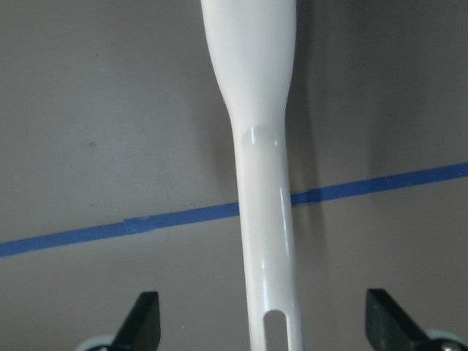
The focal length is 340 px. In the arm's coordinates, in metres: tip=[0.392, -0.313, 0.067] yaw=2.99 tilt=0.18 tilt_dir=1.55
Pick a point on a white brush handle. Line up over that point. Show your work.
White brush handle: pixel (251, 33)
Going straight down, the gripper lands at: (261, 300)
Gap right in the image ≈ -0.004 m
Gap up in the image ≈ 0.119 m
Image right, in the arm's axes = (cos(yaw), sin(yaw)) = (cos(2.99), sin(2.99)) = (-0.989, 0.151)
Image up, in the arm's axes = (-sin(yaw), cos(yaw)) = (-0.151, -0.989)
Move = gap right · image right + gap up · image up = -0.004 · (-0.989, 0.151) + 0.119 · (-0.151, -0.989) = (-0.014, -0.118) m
Target = tip + move = (0.392, -0.313) + (-0.014, -0.118) = (0.378, -0.431) m
Length of the move = √((-0.014)² + (-0.118)²) = 0.119 m
Lined up before the move (within 0.02 m)? 0.119 ≥ 0.02, so no
